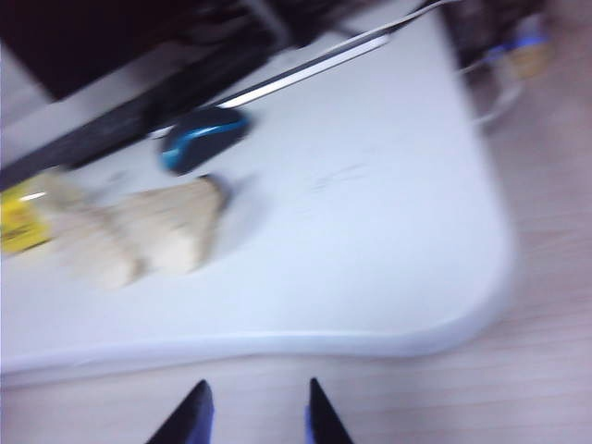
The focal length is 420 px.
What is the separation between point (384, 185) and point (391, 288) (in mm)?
76

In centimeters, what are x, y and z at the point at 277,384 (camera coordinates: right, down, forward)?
(-1.4, 9.9, 25.5)

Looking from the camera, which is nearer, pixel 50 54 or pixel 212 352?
pixel 212 352

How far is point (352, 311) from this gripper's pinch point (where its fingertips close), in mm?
104

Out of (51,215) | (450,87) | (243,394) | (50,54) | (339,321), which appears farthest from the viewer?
(50,54)

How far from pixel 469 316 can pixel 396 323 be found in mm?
29

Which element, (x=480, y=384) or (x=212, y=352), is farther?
(x=212, y=352)

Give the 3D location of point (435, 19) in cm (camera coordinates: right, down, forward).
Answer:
(12.2, -18.3, 38.5)

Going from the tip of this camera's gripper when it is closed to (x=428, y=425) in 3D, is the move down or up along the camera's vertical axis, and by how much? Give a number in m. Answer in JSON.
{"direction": "down", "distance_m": 0.060}

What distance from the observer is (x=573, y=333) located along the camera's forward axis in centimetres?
19.9

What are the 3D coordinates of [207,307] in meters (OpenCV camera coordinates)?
(-0.054, 0.051, 0.245)

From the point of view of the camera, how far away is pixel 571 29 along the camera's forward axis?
1.243 feet

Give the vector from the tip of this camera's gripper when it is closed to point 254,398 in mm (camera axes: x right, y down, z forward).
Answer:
(-19, 71, 161)

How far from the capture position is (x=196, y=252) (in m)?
0.286

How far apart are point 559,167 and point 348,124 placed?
0.475ft

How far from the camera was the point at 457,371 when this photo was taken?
21.1 cm

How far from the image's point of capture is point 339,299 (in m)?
0.203

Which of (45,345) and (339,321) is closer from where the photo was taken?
(339,321)

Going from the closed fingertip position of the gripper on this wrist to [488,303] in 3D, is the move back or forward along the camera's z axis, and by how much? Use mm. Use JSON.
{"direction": "forward", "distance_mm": 72}

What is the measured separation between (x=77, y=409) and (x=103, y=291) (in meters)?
0.097

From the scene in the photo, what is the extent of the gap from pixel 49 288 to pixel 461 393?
1.093 ft

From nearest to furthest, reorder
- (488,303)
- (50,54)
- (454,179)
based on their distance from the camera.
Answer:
(488,303) → (454,179) → (50,54)

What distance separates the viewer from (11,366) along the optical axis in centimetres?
31.5

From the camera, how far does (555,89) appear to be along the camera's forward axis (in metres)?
0.331

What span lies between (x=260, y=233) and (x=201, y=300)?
55 mm

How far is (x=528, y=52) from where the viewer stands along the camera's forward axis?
1.181 feet

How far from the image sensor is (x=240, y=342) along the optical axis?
0.219m
